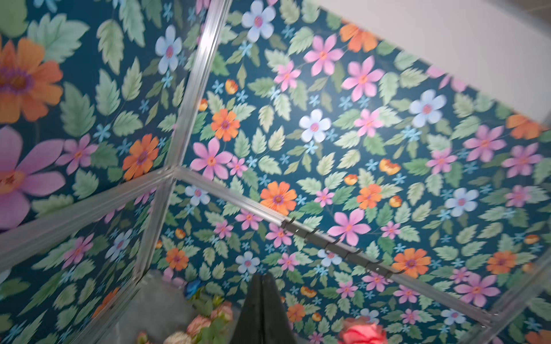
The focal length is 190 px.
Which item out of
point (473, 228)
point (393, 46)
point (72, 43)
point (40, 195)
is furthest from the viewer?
point (473, 228)

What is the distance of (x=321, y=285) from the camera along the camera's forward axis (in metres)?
0.705

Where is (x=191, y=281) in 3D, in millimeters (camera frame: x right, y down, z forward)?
(-284, 385, 729)

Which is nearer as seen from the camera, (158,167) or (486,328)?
(158,167)

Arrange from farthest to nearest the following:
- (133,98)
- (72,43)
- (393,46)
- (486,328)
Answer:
(486,328), (393,46), (133,98), (72,43)

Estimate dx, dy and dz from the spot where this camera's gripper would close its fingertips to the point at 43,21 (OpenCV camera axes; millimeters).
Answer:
(-235, -201, 107)

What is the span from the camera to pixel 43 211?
289 mm

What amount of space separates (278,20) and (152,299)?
0.879 meters

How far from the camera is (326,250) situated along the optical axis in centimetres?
67.0

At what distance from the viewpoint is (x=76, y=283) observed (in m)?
0.437

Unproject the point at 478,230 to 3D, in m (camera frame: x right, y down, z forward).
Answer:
(0.683, 0.172, 0.616)

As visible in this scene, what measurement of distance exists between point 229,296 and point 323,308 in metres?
0.362

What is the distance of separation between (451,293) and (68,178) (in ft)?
3.645

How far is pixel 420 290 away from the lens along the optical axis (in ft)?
2.187

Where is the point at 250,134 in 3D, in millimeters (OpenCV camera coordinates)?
(-50, -111, 595)

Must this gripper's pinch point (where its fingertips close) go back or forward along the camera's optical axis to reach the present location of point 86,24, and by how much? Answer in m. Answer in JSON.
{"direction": "forward", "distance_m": 0.146}

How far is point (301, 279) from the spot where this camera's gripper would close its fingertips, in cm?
69.7

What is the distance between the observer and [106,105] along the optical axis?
0.320 m

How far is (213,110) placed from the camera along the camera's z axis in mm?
586

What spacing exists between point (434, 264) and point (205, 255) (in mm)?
801

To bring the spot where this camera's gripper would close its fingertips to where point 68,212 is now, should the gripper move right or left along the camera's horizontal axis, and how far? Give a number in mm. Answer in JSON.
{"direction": "left", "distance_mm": 317}

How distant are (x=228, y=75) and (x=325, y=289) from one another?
30.05 inches

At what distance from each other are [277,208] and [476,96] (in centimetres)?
63.1

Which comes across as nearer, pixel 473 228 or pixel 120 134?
pixel 120 134

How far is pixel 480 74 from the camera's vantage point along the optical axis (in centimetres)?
52.0

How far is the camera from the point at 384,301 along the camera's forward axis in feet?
2.309
